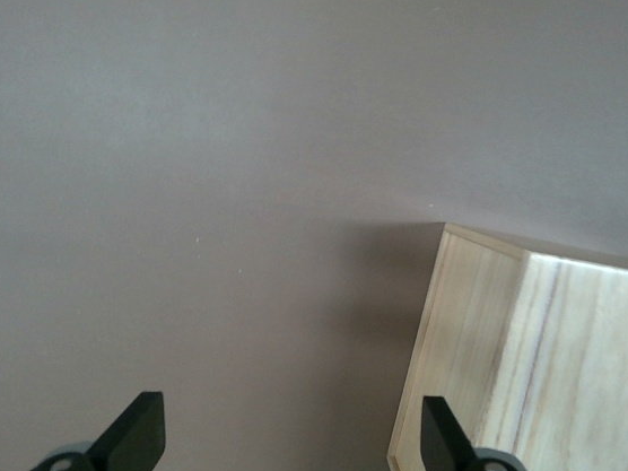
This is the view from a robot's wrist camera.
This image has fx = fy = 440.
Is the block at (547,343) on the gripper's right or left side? right
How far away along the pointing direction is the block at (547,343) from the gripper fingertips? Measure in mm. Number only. 213
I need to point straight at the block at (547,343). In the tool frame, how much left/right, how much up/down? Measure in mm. 207 right, 34 down
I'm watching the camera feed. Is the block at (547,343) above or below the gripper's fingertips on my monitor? above
